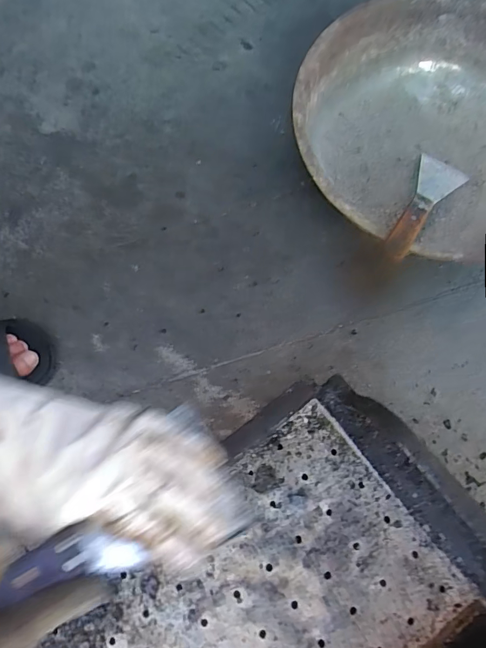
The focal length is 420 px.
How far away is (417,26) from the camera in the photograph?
1.944 feet

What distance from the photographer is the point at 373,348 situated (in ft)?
1.865

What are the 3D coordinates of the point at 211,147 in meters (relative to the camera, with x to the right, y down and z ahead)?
(-0.048, -0.270, 0.646)

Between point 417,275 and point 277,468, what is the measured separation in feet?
1.103

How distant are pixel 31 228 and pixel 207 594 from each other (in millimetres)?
525

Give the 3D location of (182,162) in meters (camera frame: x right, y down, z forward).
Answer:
(-0.091, -0.244, 0.640)

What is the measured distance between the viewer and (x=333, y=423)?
0.448 meters

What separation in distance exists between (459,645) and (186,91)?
766 mm

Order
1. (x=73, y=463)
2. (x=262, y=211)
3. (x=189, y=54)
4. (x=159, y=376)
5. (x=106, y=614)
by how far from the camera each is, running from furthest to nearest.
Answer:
(x=189, y=54), (x=262, y=211), (x=159, y=376), (x=106, y=614), (x=73, y=463)

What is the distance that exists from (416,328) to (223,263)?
281mm

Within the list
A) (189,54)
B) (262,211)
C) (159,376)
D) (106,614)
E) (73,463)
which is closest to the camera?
(73,463)

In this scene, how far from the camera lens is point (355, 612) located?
1.337 feet

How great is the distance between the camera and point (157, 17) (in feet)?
2.251

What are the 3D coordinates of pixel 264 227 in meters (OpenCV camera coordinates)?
(0.031, -0.140, 0.612)

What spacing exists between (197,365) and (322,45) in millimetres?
445

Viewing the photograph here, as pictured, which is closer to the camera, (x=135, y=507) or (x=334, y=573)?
(x=135, y=507)

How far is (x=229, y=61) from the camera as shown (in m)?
0.678

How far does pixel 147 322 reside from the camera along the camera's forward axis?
581 mm

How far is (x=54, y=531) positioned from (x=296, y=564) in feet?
0.802

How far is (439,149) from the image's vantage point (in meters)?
0.597

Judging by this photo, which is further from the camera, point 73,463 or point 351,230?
point 351,230

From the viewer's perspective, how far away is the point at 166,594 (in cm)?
41.6

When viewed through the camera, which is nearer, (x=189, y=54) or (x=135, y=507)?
(x=135, y=507)
